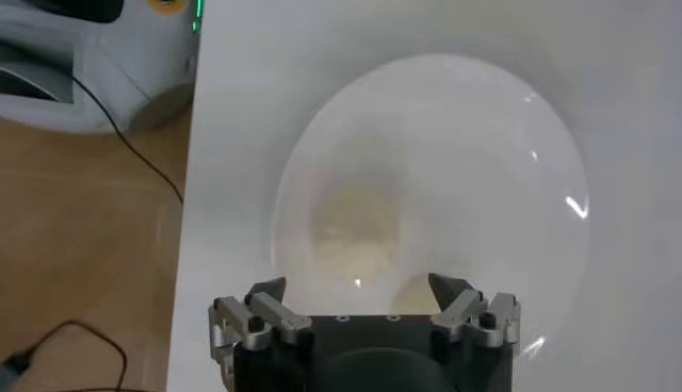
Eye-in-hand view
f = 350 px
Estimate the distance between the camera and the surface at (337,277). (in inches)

12

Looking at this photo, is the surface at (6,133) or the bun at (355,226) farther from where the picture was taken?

surface at (6,133)

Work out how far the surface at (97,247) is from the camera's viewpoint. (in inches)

38

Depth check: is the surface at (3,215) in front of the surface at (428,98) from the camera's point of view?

No.

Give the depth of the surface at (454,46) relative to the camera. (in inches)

13

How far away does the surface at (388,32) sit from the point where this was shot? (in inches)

12

